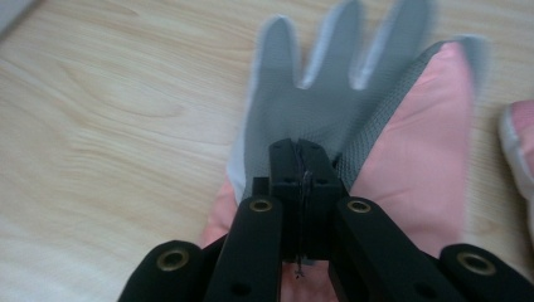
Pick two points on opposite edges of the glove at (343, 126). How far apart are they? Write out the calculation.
Actual size ≈ 11.4 cm
Edge pixels: (247, 114), (467, 142)
Size in the image = √((467 - 247)² + (142 - 114)²) = 222 px
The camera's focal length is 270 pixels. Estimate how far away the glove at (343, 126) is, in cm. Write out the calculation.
Depth = focal length × actual size / size in the image = 270 × 11.4 / 222 = 13.9 cm
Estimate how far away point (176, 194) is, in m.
0.15
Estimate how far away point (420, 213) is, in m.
0.12
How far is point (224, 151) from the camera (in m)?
0.15
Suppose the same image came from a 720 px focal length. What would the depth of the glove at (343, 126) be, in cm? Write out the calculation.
Depth = focal length × actual size / size in the image = 720 × 11.4 / 222 = 37.0 cm
